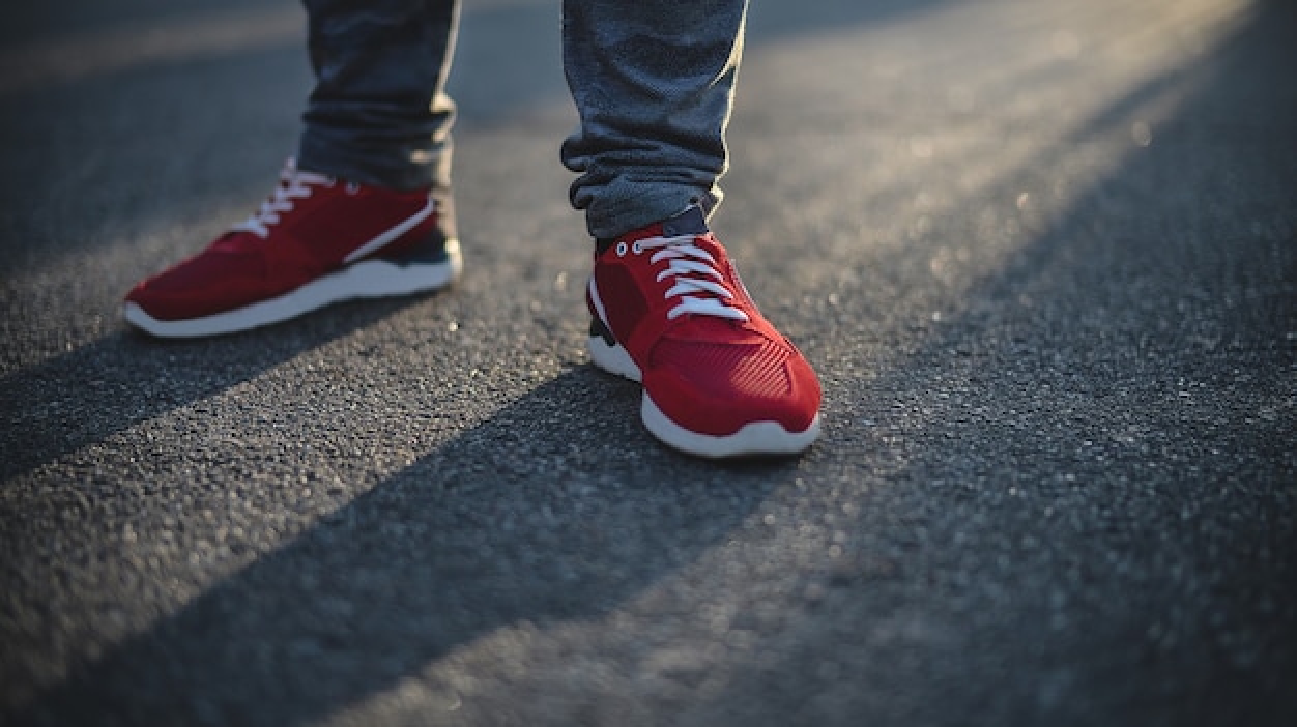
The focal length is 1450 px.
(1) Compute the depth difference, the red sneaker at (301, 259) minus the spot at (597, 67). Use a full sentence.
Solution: Subtracting the depth of the spot at (597, 67) from that of the red sneaker at (301, 259) gives 148 mm.
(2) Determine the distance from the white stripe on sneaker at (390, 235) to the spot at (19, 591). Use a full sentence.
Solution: The actual distance between the white stripe on sneaker at (390, 235) and the spot at (19, 591) is close to 440 mm.
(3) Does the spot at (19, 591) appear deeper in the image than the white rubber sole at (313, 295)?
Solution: no
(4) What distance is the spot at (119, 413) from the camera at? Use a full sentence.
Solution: The distance between the camera and the spot at (119, 413) comes out to 994 mm.
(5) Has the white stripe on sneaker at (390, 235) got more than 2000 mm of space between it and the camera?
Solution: no
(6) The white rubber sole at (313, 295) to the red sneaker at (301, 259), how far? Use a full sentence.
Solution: distance from the white rubber sole at (313, 295) to the red sneaker at (301, 259) is roughly 30 mm
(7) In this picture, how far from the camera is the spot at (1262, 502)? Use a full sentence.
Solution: The estimated depth of the spot at (1262, 502) from the camera is 878 mm.
